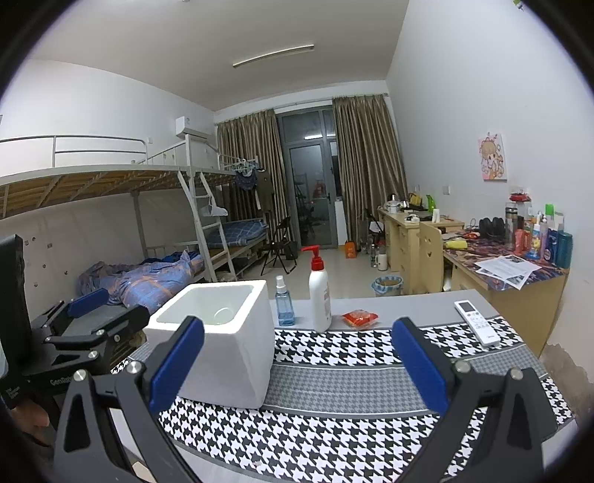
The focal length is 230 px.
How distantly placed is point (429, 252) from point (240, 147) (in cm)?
388.8

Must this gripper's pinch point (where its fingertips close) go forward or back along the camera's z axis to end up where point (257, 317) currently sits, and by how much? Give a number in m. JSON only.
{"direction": "forward", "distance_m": 0.217}

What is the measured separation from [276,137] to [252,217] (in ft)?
5.081

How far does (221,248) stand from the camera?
2898 millimetres

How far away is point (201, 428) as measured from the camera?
0.254m

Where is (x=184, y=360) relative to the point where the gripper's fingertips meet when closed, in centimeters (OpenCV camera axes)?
(-5.2, 1.2, -4.4)

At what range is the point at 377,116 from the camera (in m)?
3.256

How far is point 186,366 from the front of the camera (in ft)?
0.285

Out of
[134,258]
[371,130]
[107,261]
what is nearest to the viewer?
[107,261]

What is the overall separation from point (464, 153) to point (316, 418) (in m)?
2.037

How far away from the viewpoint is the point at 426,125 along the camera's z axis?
2013mm

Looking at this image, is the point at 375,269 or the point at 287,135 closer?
the point at 375,269

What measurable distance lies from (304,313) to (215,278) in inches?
64.38

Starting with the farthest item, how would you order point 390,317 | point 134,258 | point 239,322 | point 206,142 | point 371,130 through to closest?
point 206,142
point 371,130
point 134,258
point 390,317
point 239,322

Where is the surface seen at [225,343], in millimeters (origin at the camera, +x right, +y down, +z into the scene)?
(-91, 115, 264)

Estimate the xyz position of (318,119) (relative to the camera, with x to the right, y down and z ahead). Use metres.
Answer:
(0.392, -2.464, 3.665)

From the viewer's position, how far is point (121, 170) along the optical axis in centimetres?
117.5

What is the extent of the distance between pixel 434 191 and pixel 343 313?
2.395m

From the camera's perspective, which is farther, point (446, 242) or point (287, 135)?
point (287, 135)

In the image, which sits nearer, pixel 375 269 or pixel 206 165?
pixel 375 269

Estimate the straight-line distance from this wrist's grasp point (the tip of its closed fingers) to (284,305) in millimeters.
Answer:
433

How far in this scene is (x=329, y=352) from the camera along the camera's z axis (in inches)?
16.99

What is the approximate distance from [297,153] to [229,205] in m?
1.621

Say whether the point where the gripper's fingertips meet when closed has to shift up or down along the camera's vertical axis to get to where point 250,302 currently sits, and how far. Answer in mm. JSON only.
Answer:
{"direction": "down", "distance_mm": 40}

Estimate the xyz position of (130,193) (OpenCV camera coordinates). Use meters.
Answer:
(-2.032, -0.729, 2.167)

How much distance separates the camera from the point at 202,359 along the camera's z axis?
278 millimetres

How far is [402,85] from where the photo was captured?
234.9 centimetres
